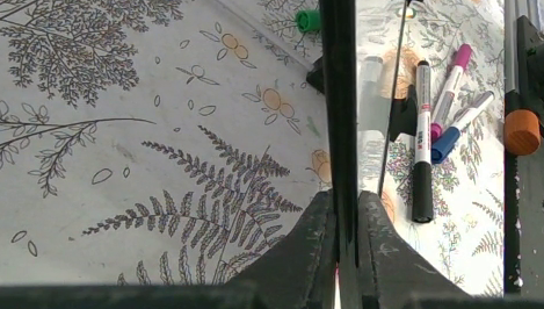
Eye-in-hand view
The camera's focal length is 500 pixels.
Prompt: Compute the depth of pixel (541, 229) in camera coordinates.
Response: 37.3 cm

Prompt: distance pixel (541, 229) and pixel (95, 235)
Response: 33.6 cm

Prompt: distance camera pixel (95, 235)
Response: 18.2 cm

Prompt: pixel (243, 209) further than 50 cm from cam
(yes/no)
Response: No

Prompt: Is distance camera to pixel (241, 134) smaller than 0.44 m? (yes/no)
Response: Yes

